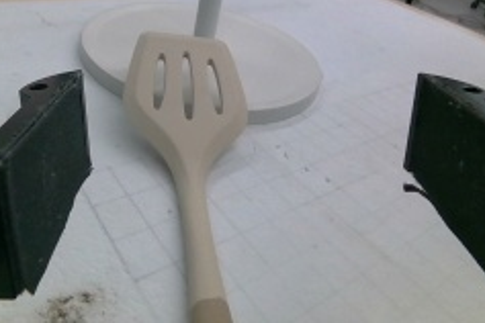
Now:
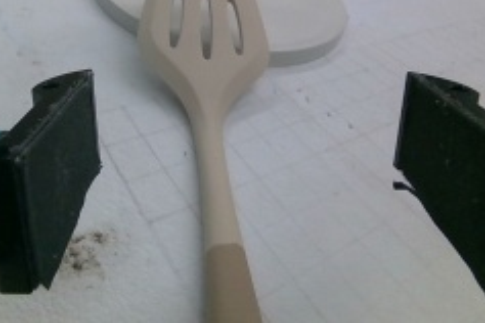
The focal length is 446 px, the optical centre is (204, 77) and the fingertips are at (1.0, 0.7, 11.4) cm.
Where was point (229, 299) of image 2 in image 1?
out of view
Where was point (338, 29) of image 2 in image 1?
[313, 87]
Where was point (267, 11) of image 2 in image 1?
[245, 72]
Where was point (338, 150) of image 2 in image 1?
[316, 203]
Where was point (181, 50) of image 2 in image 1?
[164, 111]
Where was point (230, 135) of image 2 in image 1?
[212, 193]
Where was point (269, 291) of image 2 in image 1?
out of view
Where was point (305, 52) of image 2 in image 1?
[283, 109]
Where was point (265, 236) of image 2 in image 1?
[247, 290]
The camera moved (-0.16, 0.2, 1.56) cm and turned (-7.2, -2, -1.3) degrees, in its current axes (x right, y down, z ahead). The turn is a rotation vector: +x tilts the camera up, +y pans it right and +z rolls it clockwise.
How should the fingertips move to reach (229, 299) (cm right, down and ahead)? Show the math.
Match in image 1: out of view, so can't triangulate
Depth ≈ 16.0 cm
Right of the camera = (x − centre x) × depth / focal length = (229 − 204) × 16.0 / 446 = 0.9 cm
Down from the camera = (y − centre y) × depth / focal length = (299 − 77) × 16.0 / 446 = 8.0 cm
From the fingertips = (right, down, depth) − fingertips = (0.9, 8.0, 16.0) − (1.0, 0.7, 11.4) = (-0.1, 7.3, 4.6) cm
Between the fingers? no
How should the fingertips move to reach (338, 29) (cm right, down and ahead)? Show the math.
Match in image 1: (313, 87)
Lens distortion: small
Without the rotation = (313, 87) rotated by (7.2, 2, 1.3) degrees = (331, 33)
Disparity in x = 331 − 338 = -7 px, too small to triangulate
Depth ≈ 33.6 cm
Right of the camera = (x − centre x) × depth / focal length = (338 − 204) × 33.6 / 446 = 10.1 cm
Down from the camera = (y − centre y) × depth / focal length = (29 − 77) × 33.6 / 446 = -3.6 cm
From the fingertips = (right, down, depth) − fingertips = (10.1, -3.6, 33.6) − (1.0, 0.7, 11.4) = (9.1, -4.3, 22.2) cm
Between the fingers? no
